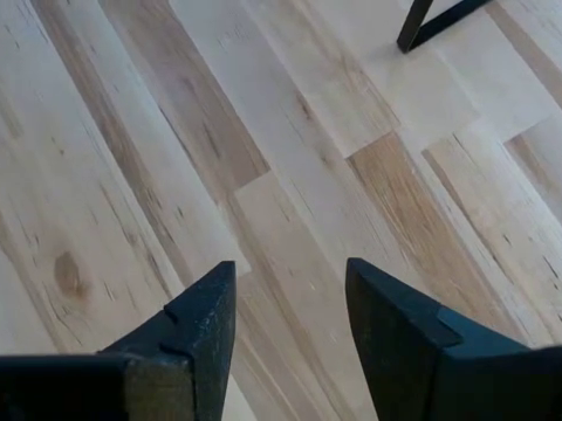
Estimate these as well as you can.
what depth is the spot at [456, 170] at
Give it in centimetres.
25.0

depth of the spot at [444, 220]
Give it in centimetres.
24.6

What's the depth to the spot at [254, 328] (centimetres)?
23.9

